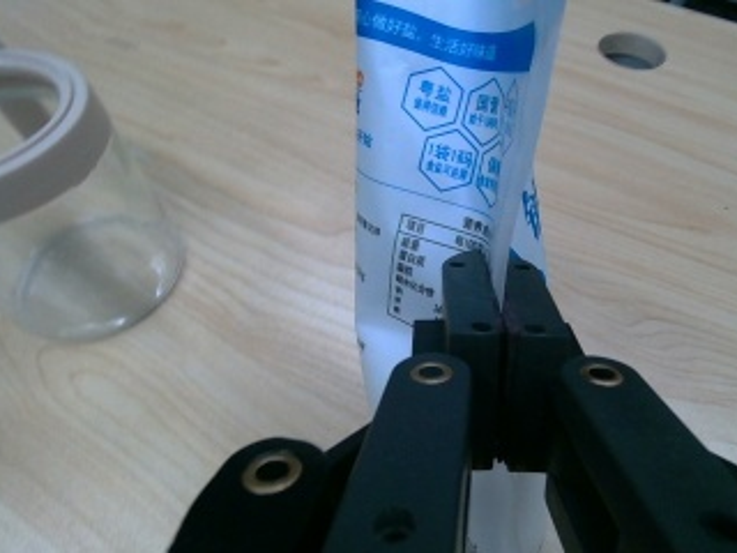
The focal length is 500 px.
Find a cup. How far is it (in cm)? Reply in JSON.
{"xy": [70, 247], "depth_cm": 18.4}
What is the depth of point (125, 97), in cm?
32.0
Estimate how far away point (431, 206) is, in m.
0.129
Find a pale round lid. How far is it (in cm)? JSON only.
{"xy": [12, 183], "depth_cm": 15.5}
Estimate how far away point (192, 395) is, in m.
0.208
